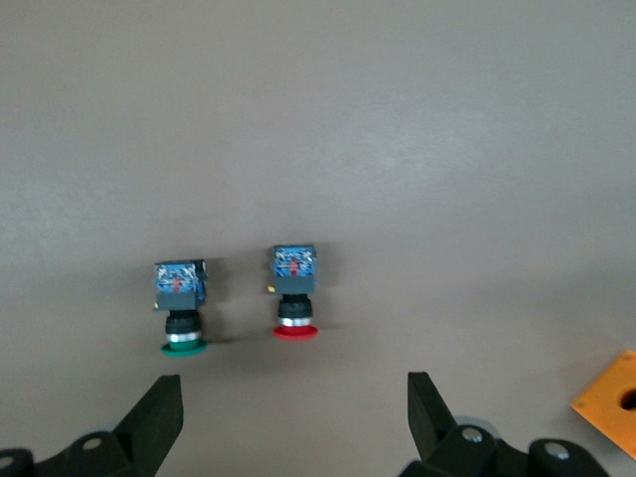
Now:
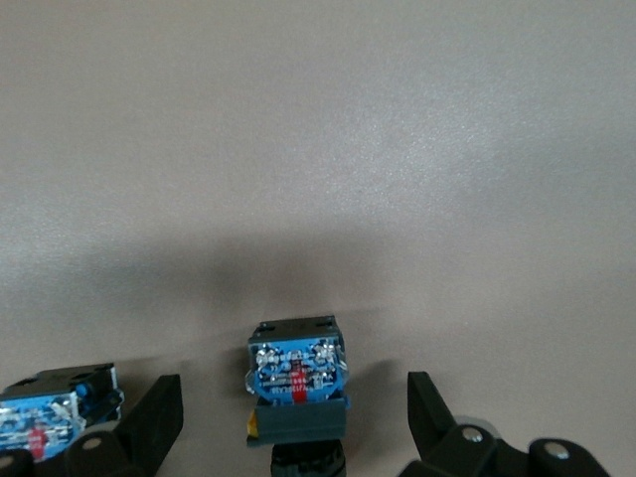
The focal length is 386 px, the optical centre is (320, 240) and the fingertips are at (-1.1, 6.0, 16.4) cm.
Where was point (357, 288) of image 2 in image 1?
[325, 231]
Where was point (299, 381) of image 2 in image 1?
[294, 266]
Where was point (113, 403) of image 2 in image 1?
[205, 277]
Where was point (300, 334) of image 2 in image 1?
[296, 246]
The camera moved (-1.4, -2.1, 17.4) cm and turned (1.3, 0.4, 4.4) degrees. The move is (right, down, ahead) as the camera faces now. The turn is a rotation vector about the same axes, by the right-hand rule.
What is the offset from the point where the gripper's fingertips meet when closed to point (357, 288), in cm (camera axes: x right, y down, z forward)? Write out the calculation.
Match in image 1: (325, 231)
Lens distortion: small
With the camera's turn undone = (325, 231) rotated by (-1.3, -0.4, -4.4) degrees = (322, 239)
Shift in y = 239 - 288 = -49 px
Pixels from centre = 239 - 240 = -1 px
Depth = (focal length * move down - pixels from centre * move ahead) / shift = (386 * (-2.1) - (-1) * 17.4) / (-49) = (-810.6 - (-17.4)) / (-49) = -793.2 / (-49) = 16.2 cm
Right of the camera = (x - centre x) * depth / focal length = (357 - 320) * 16.2 / 386 = 1.6 cm
Down from the camera = (y - centre y) * depth / focal length = (288 - 240) * 16.2 / 386 = 2.0 cm
Offset = (right, down, depth) - fingertips = (1.6, 2.0, 16.2) - (-1.1, 6.0, 16.4) = (2.7, -4.0, -0.2) cm
Would closing now pinch that exact spot? no
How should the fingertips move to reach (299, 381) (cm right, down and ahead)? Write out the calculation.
Match in image 1: (294, 266)
Lens distortion: small
With the camera's turn undone = (294, 266) rotated by (-1.3, -0.4, -4.4) degrees = (294, 277)
Shift in y = 277 - 381 = -104 px
Pixels from centre = 277 - 240 = 37 px
Depth = (focal length * move down - pixels from centre * move ahead) / shift = (386 * (-2.1) - 37 * 17.4) / (-104) = (-810.6 - 643.8) / (-104) = -1454.4 / (-104) = 14.0 cm
Right of the camera = (x - centre x) * depth / focal length = (299 - 320) * 14.0 / 386 = -0.8 cm
Down from the camera = (y - centre y) * depth / focal length = (381 - 240) * 14.0 / 386 = 5.1 cm
Offset = (right, down, depth) - fingertips = (-0.8, 5.1, 14.0) - (-1.1, 6.0, 16.4) = (0.3, -0.9, -2.4) cm
Would closing now pinch that exact spot? maybe
